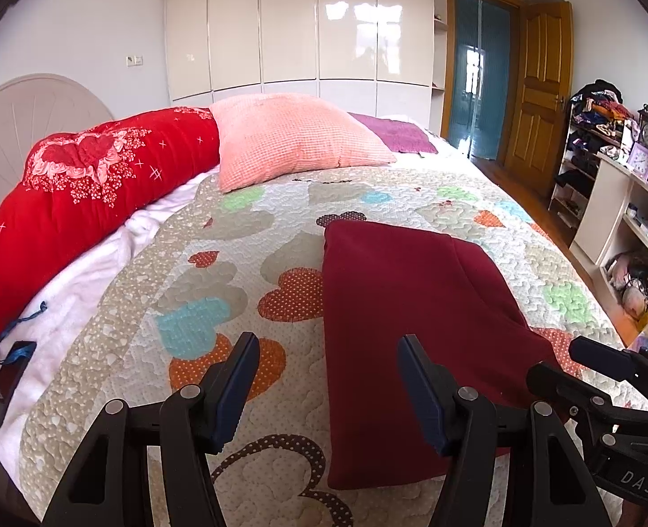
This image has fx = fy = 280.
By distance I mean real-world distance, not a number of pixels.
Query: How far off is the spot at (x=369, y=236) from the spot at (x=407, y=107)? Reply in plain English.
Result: A straight line from the spot at (x=407, y=107) to the spot at (x=369, y=236) would be 79.7 inches long.
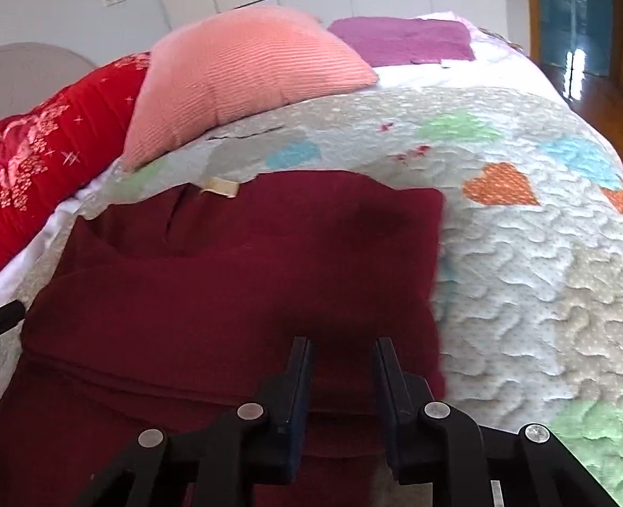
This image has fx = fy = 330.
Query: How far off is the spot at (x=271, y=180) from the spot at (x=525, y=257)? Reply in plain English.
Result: A straight line from the spot at (x=525, y=257) to the spot at (x=271, y=180) would be 9.0 inches long.
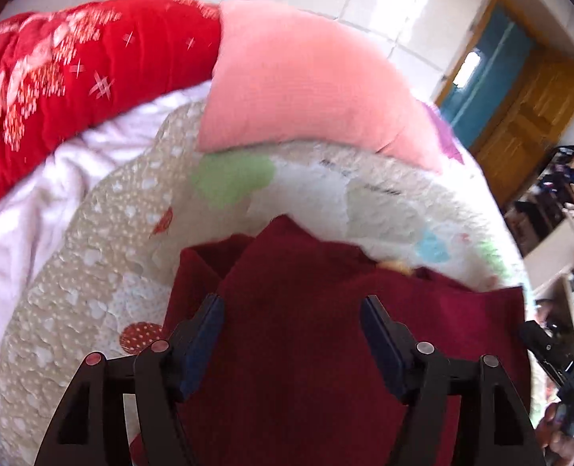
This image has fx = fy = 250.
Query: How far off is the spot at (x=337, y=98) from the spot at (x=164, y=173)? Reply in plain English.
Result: A straight line from the spot at (x=164, y=173) to the spot at (x=337, y=98) would be 8.6 inches long.
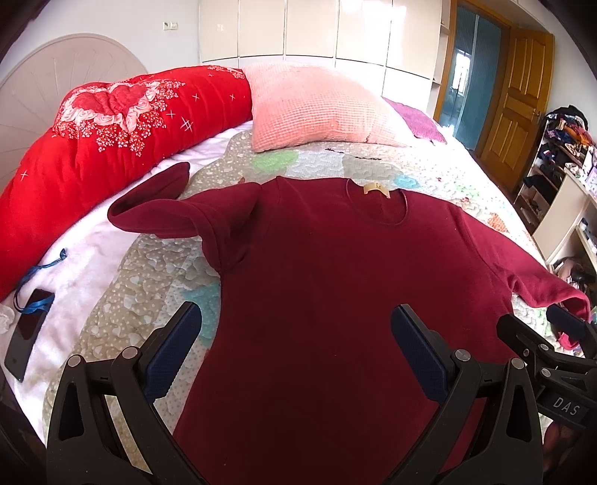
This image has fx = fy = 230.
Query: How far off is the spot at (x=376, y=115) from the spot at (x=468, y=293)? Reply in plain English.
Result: A straight line from the spot at (x=468, y=293) to the spot at (x=376, y=115) would be 16.9 inches long.
